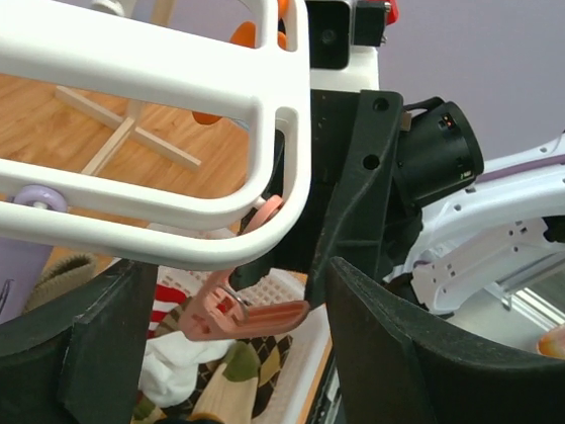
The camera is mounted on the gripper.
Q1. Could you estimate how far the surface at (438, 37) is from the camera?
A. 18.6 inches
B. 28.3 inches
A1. B. 28.3 inches

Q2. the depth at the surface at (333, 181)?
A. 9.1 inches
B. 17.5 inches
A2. A. 9.1 inches

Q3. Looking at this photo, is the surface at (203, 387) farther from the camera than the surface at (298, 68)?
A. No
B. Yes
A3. B. Yes

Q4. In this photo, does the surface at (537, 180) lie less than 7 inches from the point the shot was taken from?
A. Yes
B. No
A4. B. No

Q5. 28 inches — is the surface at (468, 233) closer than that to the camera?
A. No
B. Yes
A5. B. Yes

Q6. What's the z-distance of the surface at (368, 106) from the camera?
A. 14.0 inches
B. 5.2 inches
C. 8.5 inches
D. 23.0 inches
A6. C. 8.5 inches

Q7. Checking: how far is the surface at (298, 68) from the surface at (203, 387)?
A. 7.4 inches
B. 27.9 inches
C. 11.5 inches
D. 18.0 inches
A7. D. 18.0 inches

